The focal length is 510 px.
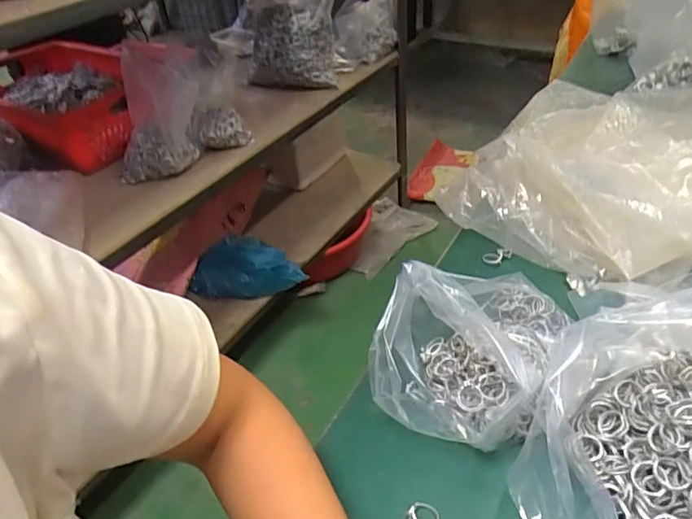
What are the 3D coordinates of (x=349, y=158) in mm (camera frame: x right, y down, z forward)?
(12, -322, 1620)

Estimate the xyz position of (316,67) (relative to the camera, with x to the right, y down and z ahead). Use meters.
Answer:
(-0.069, -0.445, 1.185)

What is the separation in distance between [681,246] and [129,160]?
91.7 cm

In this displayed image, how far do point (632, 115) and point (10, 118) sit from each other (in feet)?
3.637

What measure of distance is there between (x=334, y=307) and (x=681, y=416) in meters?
1.187

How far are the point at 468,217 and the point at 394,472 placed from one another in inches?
11.74

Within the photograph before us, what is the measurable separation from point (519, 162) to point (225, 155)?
1.961ft

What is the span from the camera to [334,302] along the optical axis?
4.943ft

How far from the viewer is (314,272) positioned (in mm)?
1518

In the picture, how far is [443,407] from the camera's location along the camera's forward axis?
0.418 metres

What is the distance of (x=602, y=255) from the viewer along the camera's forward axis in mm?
528

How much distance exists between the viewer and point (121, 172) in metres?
1.006

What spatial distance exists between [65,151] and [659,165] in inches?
41.08

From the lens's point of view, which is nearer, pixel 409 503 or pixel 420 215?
pixel 409 503

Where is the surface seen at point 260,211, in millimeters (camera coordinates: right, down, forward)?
(-241, -137, 1444)

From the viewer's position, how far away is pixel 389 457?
0.410 m

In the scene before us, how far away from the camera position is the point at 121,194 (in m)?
1.015

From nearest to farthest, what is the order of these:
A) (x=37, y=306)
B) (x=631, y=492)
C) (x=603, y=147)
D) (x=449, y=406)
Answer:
(x=37, y=306) < (x=631, y=492) < (x=449, y=406) < (x=603, y=147)

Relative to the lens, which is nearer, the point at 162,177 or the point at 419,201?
the point at 162,177

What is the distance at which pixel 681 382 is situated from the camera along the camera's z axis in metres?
0.378

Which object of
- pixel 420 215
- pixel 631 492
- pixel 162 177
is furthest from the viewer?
pixel 420 215

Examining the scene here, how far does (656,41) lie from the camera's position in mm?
884

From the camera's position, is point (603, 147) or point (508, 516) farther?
point (603, 147)
